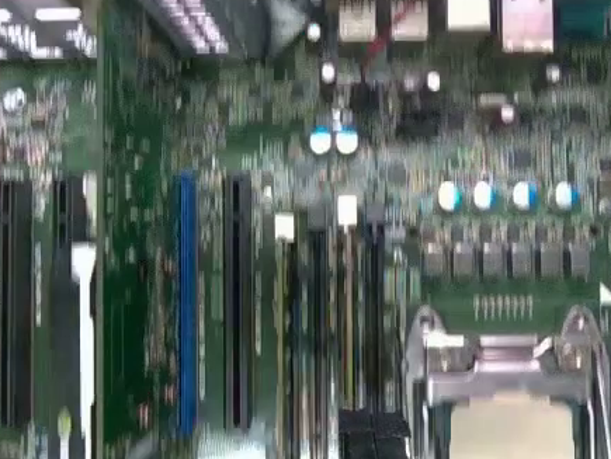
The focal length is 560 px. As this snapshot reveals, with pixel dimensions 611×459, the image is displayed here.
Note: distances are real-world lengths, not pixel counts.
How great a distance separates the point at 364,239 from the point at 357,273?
0.041ft

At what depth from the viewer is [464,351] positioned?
0.20 metres

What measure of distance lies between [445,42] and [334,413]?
13.9cm

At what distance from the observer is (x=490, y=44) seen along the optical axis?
0.652ft

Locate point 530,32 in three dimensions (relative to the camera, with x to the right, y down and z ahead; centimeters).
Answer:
(7.4, -6.5, 17.7)

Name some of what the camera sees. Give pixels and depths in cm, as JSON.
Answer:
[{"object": "square silver CPU socket", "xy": [506, 402], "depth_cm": 19.1}, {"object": "green motherboard", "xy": [142, 301], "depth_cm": 16.4}]

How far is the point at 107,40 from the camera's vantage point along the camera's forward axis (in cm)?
13.9

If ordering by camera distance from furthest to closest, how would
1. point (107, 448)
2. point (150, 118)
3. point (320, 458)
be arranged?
1. point (320, 458)
2. point (150, 118)
3. point (107, 448)

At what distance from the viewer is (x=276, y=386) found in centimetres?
20.2

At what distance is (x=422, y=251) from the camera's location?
0.656 feet

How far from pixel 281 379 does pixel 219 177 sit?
0.08m

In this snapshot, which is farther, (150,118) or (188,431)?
(188,431)

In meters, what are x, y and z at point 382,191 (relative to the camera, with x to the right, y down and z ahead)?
(0.028, -0.014, 0.201)

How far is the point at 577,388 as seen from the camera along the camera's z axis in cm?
19.1

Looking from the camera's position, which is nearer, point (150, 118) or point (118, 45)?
point (118, 45)

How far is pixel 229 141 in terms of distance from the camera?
20.6cm

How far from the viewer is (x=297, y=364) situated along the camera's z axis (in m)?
0.20
